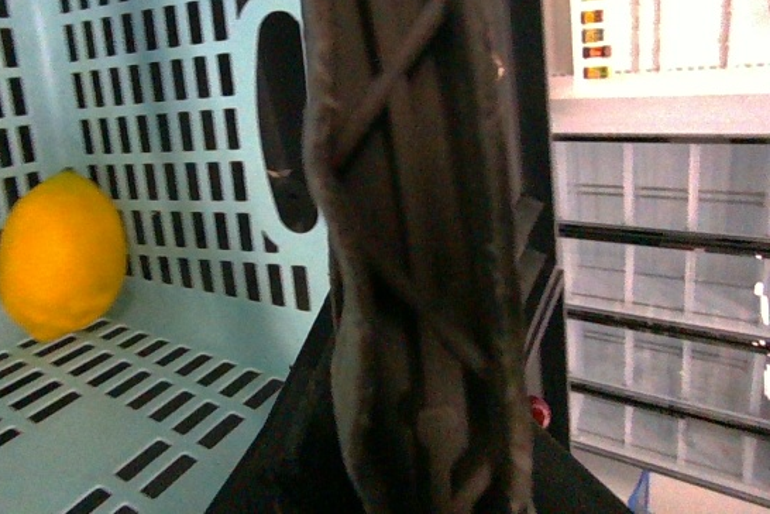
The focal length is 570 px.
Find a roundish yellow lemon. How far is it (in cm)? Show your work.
Position in the image: (62, 246)
Edges: (7, 311), (114, 204)
Apparent size = sqrt((114 - 7)^2 + (311 - 204)^2) = 151 px
Physical size: about 7.8 cm
Depth = focal length * physical size / apparent size = 570 * 7.8 / 151 = 29.4 cm
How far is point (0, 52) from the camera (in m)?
0.300
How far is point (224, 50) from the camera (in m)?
0.260
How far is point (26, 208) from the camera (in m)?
0.301
